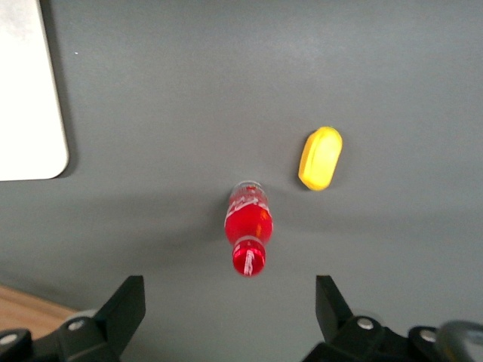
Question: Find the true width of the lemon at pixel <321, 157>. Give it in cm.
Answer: Close to 4.9cm.

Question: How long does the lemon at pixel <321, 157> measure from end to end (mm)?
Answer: Roughly 83mm at its longest.

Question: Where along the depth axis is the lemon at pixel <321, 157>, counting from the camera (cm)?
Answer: Its depth is about 36.5cm.

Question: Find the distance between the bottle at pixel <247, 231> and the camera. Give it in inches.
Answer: It's roughly 10.5in from the lens.

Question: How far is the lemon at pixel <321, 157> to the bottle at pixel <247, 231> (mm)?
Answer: Estimated: 155mm.

